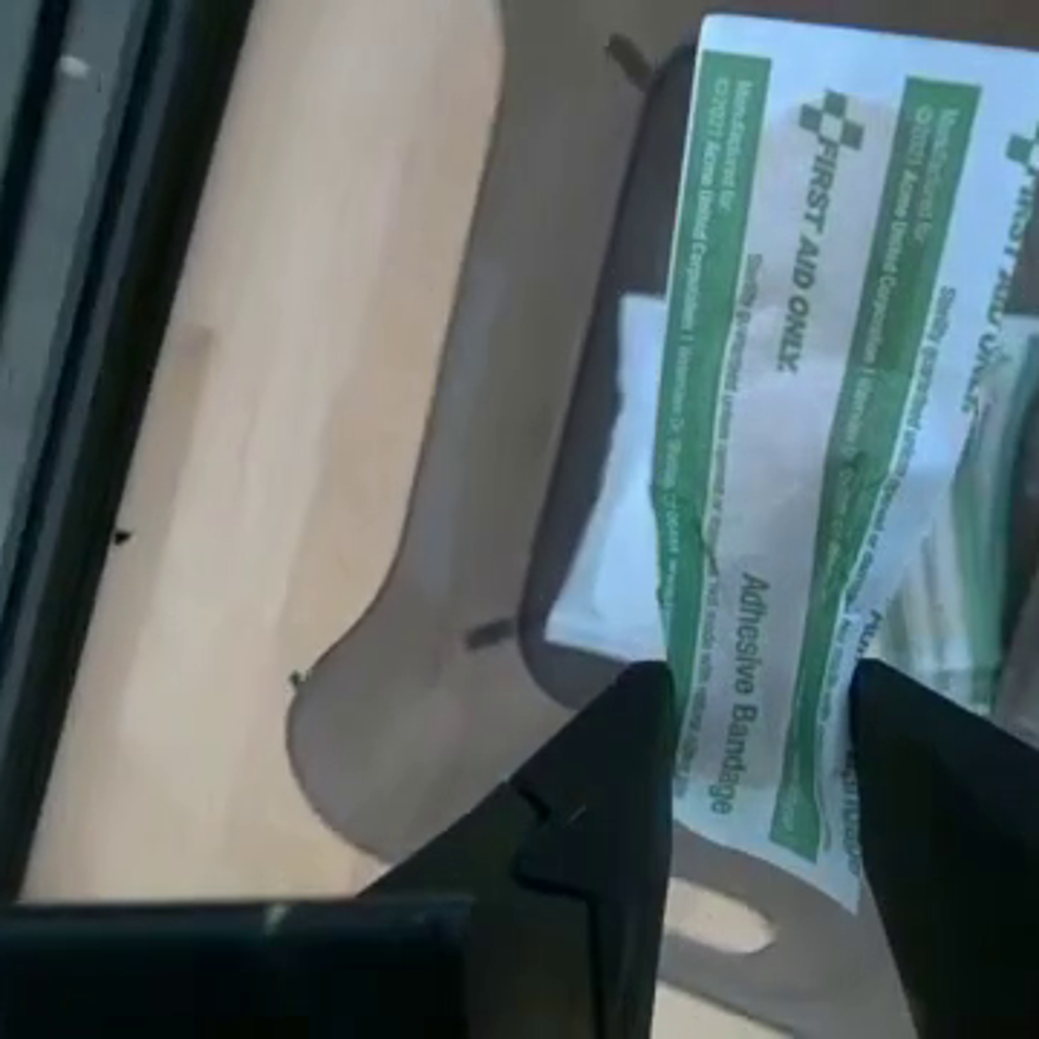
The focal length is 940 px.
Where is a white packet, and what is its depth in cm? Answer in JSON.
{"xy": [870, 134], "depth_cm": 8.5}
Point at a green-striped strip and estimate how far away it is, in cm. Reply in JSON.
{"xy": [939, 102], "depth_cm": 8.3}
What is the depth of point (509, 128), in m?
0.235
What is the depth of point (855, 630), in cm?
9.8
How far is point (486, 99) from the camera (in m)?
0.237
